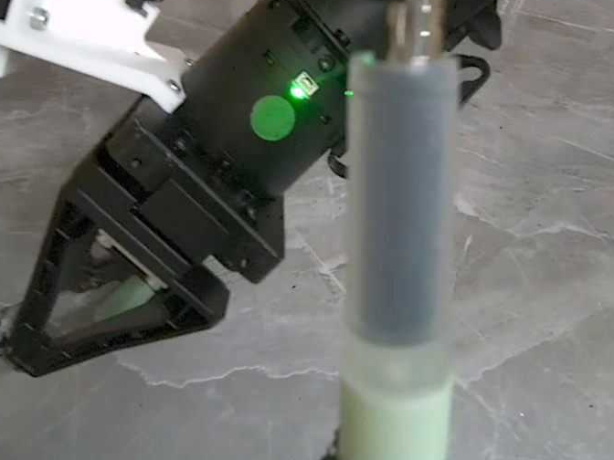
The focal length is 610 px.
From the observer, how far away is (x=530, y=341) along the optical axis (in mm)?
321

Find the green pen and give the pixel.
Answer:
[397, 260]

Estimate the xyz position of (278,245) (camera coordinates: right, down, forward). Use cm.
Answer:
(-0.8, 0.4, 21.2)

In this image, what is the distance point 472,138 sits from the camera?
0.402 metres

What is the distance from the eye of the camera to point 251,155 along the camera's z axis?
0.216 metres

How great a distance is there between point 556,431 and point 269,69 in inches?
8.39

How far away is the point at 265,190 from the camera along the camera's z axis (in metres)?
0.227

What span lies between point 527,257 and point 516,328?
4.7cm

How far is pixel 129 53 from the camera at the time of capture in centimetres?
22.1

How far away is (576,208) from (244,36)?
265mm

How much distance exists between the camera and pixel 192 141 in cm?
21.2

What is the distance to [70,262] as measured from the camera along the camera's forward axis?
216 millimetres

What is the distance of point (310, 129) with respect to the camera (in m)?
0.214

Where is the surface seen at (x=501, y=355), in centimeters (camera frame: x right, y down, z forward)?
(10.1, 5.8, 31.4)
